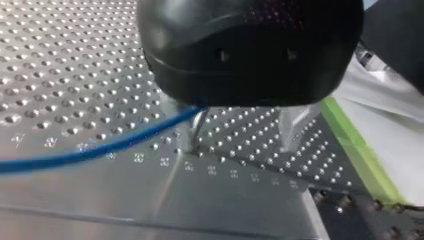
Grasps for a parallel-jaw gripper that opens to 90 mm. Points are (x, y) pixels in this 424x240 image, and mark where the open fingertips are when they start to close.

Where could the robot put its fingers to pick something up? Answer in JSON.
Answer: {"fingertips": [[120, 128], [169, 144]]}

